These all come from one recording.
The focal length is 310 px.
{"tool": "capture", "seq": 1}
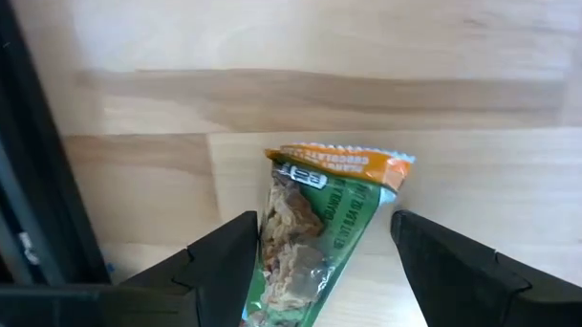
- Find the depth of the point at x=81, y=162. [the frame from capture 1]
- 0.109 m.
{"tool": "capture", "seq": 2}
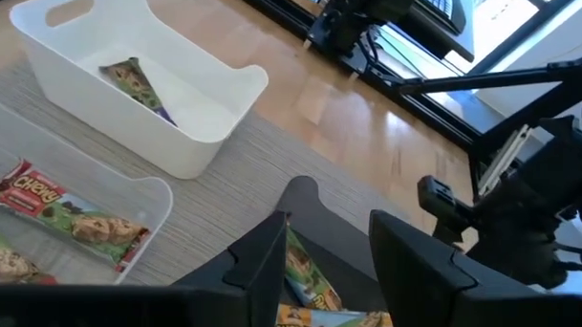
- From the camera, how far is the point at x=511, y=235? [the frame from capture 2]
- 0.317 m.
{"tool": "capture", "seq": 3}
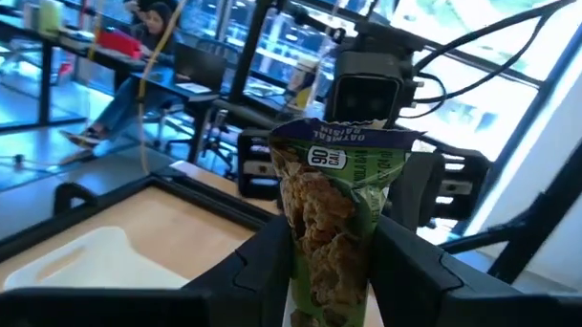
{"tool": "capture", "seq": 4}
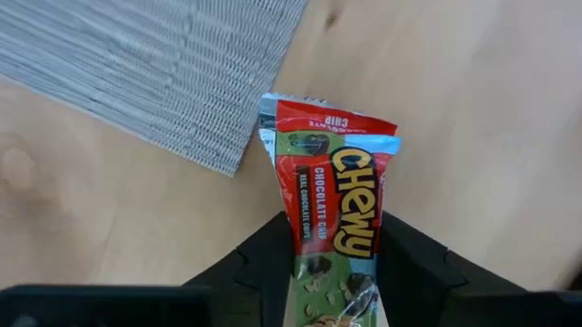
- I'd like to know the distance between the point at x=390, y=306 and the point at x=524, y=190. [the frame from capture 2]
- 0.317 m.
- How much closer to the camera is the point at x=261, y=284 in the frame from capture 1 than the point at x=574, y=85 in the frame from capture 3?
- 2.505 m.
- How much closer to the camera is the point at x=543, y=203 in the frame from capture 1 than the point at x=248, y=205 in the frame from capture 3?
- 0.624 m.
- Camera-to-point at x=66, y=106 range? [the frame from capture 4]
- 0.104 m.
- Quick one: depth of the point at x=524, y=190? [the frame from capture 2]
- 0.318 m.
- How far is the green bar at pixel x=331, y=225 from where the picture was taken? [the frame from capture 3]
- 0.089 m.
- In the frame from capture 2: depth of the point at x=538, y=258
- 0.297 m.
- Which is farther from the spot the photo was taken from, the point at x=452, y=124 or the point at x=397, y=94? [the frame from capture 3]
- The point at x=452, y=124.
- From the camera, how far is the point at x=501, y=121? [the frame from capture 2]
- 0.599 m.
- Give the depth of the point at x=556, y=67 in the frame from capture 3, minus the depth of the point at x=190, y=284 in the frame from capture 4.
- 2.692 m.
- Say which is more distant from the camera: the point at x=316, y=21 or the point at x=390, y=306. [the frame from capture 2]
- The point at x=316, y=21.
